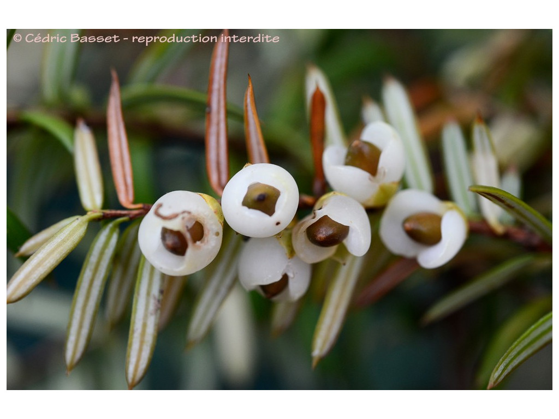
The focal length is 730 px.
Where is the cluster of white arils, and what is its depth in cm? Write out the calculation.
Location: (312, 235)
Opposite edges: (140, 240), (453, 204)
Span in the image = √((453 − 140)² + (240 − 204)²) = 315 px
True span ≈ 3.3 cm
Depth = focal length × true span / span in the image = 730 × 3.3 / 315 = 7.6 cm
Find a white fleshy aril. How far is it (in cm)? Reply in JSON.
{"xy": [412, 246], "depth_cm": 8.6}
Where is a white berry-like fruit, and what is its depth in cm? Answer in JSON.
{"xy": [260, 200], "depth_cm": 7.1}
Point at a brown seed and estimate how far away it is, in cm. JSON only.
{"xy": [327, 232], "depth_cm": 7.4}
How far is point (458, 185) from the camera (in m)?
0.096
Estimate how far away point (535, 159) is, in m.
0.124
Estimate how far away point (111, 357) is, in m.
0.127
